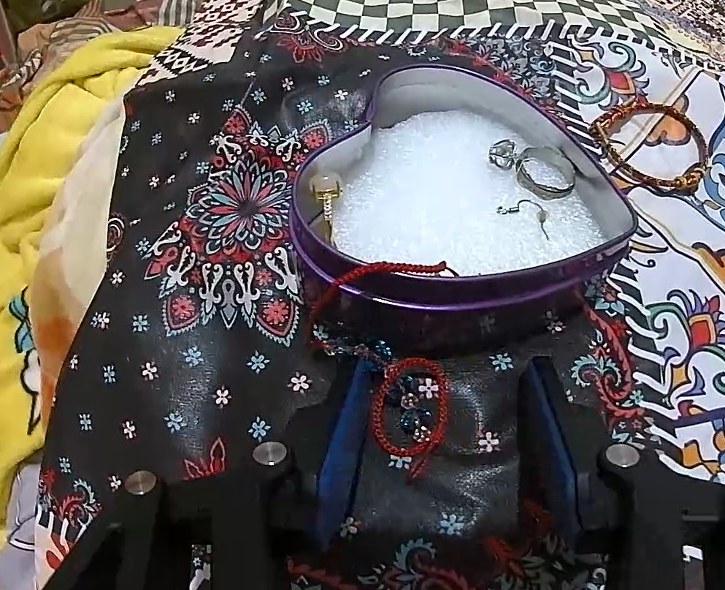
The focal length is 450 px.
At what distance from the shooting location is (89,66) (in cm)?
29.8

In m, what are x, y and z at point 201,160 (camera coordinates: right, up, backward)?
(-0.076, 0.059, -0.191)

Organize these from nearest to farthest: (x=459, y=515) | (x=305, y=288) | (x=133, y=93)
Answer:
(x=459, y=515) < (x=305, y=288) < (x=133, y=93)

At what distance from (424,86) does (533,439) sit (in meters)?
0.13

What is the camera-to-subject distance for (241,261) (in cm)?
14.8

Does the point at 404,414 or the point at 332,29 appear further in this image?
the point at 332,29

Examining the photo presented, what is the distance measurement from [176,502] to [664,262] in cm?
17.8

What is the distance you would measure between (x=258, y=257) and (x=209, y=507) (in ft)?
0.30

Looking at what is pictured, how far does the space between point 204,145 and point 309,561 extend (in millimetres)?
176

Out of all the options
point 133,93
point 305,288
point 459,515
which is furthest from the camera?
point 133,93

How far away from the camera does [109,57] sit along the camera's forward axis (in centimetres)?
30.4

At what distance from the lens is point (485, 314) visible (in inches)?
4.39

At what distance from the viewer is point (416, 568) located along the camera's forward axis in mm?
97

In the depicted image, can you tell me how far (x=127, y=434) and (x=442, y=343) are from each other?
111 millimetres

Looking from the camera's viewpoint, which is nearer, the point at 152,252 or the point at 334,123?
the point at 152,252

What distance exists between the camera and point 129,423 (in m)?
0.14

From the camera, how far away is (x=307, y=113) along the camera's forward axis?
18.6 cm

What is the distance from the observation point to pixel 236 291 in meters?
0.14

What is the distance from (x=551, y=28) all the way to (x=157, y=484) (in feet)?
0.86

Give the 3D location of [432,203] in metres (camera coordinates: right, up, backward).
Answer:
(0.021, 0.028, -0.134)

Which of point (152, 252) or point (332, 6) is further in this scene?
point (332, 6)

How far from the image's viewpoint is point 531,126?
5.71 inches

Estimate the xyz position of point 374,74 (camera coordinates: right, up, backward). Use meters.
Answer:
(0.002, 0.106, -0.199)
